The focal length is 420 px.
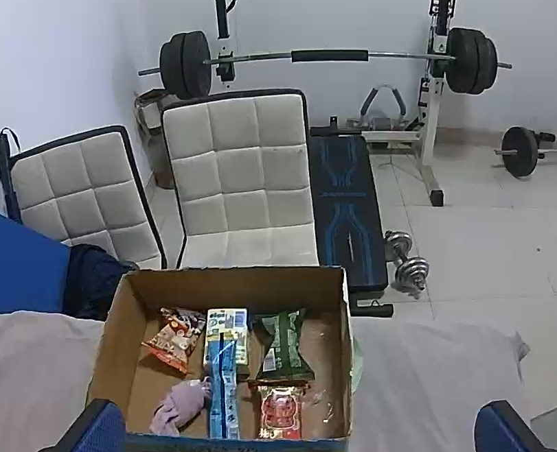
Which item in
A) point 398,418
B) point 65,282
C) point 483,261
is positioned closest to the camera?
point 398,418

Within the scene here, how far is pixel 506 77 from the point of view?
2005 mm

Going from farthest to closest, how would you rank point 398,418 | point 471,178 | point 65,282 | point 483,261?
point 471,178 > point 483,261 > point 65,282 > point 398,418

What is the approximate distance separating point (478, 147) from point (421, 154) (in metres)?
0.485

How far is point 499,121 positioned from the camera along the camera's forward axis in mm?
2194

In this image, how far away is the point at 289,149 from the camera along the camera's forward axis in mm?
1136

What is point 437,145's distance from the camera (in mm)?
2330

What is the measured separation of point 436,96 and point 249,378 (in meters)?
1.770

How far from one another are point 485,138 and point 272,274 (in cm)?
216.7

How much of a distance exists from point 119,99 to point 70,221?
2.915 feet

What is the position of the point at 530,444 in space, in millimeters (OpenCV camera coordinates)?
(61, 51, 78)

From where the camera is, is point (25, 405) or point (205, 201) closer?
point (25, 405)

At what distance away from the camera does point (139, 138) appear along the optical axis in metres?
2.139

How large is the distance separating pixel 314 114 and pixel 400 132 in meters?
0.467

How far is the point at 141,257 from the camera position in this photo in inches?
47.83

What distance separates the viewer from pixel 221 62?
1.806 meters

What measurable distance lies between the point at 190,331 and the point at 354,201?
4.015 feet

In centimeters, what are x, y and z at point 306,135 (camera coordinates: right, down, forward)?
(7.3, -24.4, 111.2)

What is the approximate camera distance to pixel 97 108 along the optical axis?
63.28 inches

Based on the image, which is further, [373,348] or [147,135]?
[147,135]

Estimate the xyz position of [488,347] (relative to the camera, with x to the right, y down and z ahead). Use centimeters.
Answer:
(33.6, 18.8, 59.4)

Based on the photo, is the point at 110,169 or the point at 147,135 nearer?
the point at 110,169

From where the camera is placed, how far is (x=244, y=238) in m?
1.253
